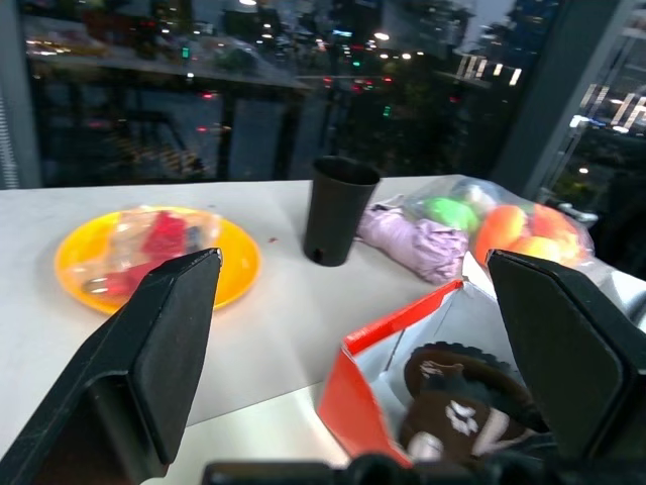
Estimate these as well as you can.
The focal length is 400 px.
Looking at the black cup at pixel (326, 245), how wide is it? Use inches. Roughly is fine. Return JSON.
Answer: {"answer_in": 2}
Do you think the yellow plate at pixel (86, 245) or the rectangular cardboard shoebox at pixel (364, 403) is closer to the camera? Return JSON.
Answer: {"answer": "rectangular cardboard shoebox"}
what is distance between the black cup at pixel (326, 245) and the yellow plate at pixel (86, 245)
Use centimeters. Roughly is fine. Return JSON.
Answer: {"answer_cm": 25}
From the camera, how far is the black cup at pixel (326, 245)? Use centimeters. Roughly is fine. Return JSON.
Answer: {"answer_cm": 45}
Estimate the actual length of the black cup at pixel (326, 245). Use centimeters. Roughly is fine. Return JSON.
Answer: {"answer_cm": 12}
